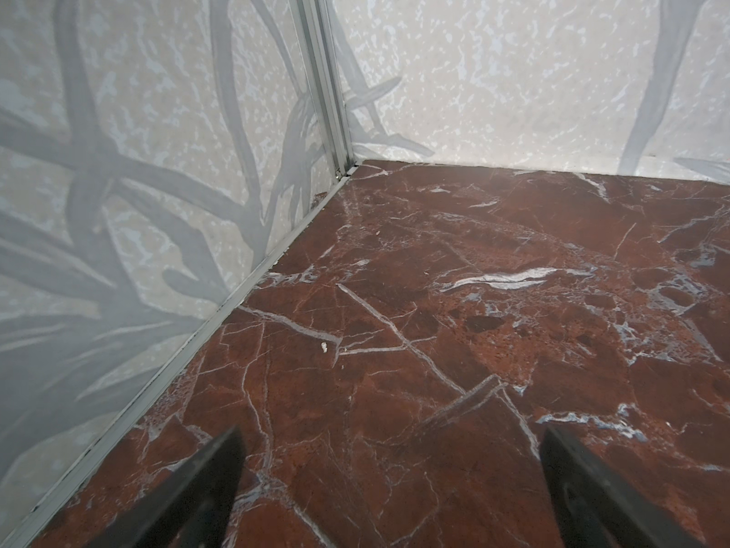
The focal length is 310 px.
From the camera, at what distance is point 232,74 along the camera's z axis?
32.8 cm

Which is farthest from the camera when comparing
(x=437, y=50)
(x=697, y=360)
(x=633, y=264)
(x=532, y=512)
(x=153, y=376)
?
(x=437, y=50)

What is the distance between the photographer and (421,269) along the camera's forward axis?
275mm

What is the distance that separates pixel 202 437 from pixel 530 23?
1.503 feet

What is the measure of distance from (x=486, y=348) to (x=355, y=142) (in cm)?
38.0

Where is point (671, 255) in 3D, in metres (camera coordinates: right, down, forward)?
(0.257, -0.015, 0.234)

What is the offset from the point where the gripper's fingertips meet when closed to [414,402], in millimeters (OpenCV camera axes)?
(24, 26, 99)

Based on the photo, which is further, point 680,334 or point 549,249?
point 549,249

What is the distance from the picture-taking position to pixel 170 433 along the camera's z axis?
0.211 meters

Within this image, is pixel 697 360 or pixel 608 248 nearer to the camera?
pixel 697 360

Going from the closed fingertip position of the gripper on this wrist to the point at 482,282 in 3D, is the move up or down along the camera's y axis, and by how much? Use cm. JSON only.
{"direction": "up", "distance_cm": 4.4}

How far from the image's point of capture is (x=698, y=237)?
0.789ft

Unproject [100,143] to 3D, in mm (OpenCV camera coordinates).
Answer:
(-196, -92, 247)

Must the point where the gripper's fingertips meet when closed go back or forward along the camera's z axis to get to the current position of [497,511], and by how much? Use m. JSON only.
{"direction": "forward", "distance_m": 0.053}

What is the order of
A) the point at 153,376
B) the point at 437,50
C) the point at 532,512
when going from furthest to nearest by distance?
the point at 437,50
the point at 153,376
the point at 532,512

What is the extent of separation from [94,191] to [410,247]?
25.4 cm

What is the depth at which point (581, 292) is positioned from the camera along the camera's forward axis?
225mm

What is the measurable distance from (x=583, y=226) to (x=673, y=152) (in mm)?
173

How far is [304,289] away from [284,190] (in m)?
0.189

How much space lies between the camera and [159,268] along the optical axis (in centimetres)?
29.8

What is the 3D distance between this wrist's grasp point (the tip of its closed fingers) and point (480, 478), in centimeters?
9.8

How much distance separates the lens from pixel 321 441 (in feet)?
0.619

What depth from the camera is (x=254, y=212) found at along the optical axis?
0.383 meters

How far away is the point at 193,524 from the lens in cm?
8.4

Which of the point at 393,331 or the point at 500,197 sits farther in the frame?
the point at 500,197

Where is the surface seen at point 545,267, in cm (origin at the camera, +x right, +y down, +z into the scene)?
(15.5, -0.6, 25.0)

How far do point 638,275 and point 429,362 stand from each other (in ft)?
0.603
